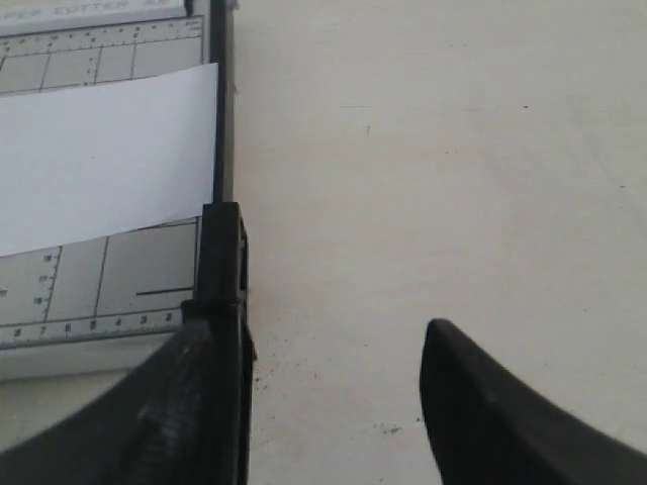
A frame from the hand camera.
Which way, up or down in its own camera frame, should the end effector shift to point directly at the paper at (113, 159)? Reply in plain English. Looks like up.
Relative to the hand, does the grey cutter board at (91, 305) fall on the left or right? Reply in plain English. That's left.
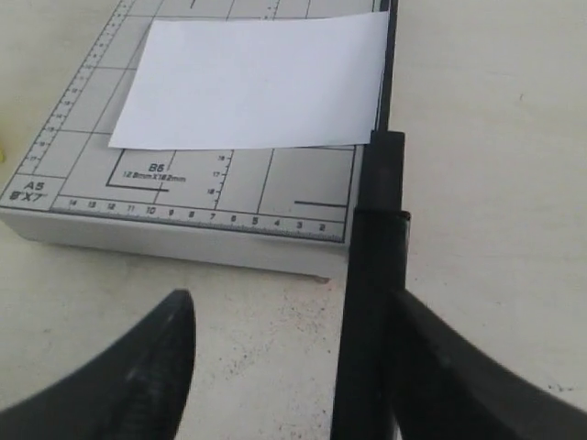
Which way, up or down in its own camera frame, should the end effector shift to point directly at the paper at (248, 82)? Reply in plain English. Looks like up.
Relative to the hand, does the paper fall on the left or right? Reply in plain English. That's left.
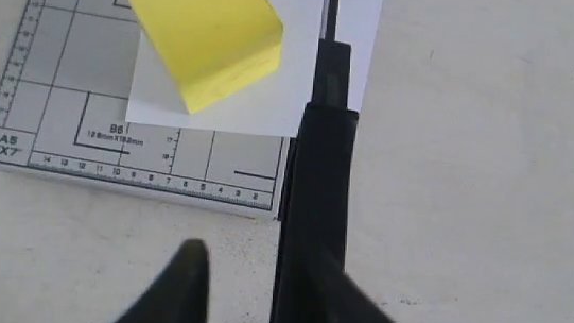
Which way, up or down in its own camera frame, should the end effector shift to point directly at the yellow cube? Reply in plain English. Looks like up.
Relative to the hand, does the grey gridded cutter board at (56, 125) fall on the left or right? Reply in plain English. That's left.
